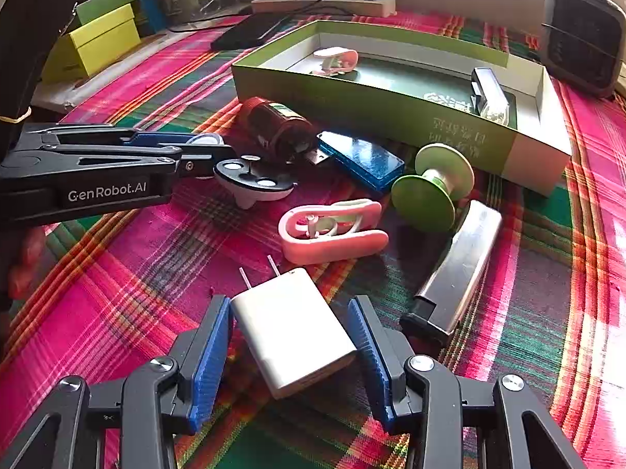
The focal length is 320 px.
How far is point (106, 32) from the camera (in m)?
0.437
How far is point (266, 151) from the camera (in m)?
0.173
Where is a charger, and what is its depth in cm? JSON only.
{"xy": [293, 334], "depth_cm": 10.3}
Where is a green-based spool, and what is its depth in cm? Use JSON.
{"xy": [425, 199], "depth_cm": 13.1}
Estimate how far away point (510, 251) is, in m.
0.130
